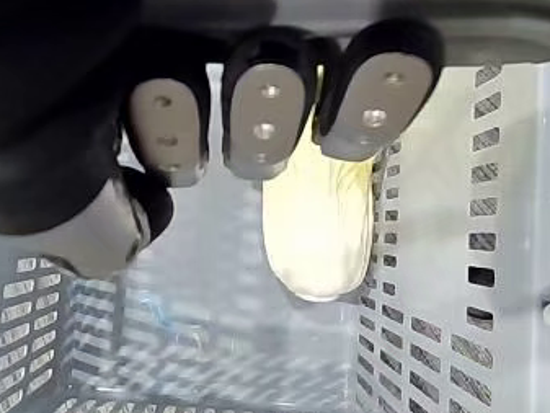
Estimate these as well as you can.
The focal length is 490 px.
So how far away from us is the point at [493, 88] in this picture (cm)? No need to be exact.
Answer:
20 cm
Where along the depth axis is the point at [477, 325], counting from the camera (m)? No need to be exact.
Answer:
0.20 m
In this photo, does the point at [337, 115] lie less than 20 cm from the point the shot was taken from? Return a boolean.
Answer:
True
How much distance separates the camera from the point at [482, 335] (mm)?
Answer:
200 mm
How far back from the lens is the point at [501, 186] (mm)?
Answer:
187 mm
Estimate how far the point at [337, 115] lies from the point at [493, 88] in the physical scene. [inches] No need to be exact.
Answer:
5 in
